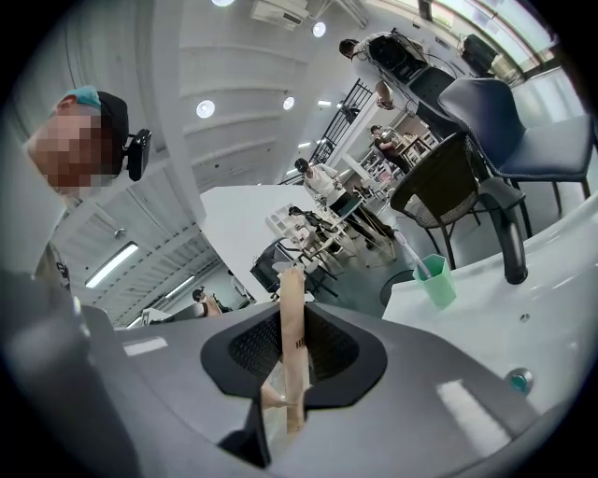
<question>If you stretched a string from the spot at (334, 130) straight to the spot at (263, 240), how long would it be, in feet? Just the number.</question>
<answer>16.7</answer>
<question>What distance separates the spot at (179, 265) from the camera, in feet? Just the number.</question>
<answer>10.7</answer>
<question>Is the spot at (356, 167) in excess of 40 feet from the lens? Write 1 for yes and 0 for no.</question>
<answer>0</answer>
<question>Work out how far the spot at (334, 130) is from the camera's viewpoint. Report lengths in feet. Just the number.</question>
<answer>15.8</answer>
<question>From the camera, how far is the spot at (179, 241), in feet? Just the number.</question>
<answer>7.9</answer>
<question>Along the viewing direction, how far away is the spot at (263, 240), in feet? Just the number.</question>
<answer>10.0</answer>
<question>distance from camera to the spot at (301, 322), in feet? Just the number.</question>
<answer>0.3</answer>
